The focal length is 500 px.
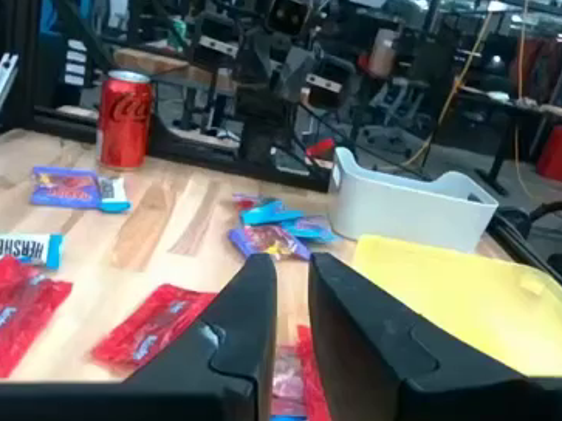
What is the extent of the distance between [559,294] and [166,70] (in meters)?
1.560

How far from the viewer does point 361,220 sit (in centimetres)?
61.7

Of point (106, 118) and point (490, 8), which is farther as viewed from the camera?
point (490, 8)

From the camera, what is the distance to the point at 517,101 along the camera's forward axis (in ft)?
14.443

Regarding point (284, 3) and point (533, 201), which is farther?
point (533, 201)

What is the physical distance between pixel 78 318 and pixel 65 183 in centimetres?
25.1

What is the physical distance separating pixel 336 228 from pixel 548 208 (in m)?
3.193

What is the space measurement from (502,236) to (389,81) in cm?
394.5

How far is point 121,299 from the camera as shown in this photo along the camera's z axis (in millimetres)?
401

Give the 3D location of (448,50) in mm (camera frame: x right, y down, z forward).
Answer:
(1395, -1343, 4252)

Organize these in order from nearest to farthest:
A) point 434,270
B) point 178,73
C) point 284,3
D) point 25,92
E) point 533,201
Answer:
1. point 434,270
2. point 284,3
3. point 25,92
4. point 178,73
5. point 533,201

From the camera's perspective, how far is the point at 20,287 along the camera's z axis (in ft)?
1.214

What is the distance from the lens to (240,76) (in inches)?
22.52

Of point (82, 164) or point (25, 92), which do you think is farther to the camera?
point (25, 92)

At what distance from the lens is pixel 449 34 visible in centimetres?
432.3

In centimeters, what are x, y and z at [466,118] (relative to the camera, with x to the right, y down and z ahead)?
(169.1, -84.4, 467.0)

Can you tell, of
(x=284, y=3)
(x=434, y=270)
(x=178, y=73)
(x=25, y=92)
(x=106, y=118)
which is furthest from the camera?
(x=178, y=73)

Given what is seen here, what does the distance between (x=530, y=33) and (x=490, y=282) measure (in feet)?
15.902

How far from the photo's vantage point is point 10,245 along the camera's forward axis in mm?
404

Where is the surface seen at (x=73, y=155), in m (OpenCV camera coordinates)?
(-0.283, -0.075, 0.673)

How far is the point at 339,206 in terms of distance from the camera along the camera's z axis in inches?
24.67

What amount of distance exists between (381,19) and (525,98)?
1.450 meters

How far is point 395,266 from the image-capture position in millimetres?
477
